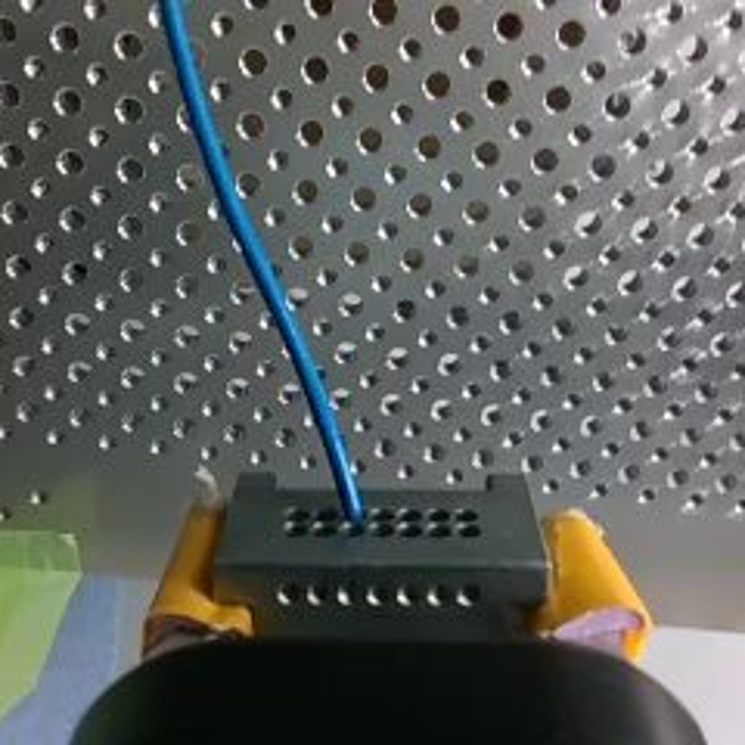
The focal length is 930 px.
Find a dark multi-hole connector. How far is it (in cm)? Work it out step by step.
Pixel: (380, 538)
Edge pixels: (216, 553), (545, 557)
Span in pixels = √((545 - 216)² + (557 - 553)²) = 329 px
Actual span ≈ 4.2 cm
Depth = focal length · actual span / span in pixels = 930 · 4.2 / 329 = 11.9 cm
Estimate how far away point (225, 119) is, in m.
0.312
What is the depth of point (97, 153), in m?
0.318
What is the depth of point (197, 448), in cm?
37.5
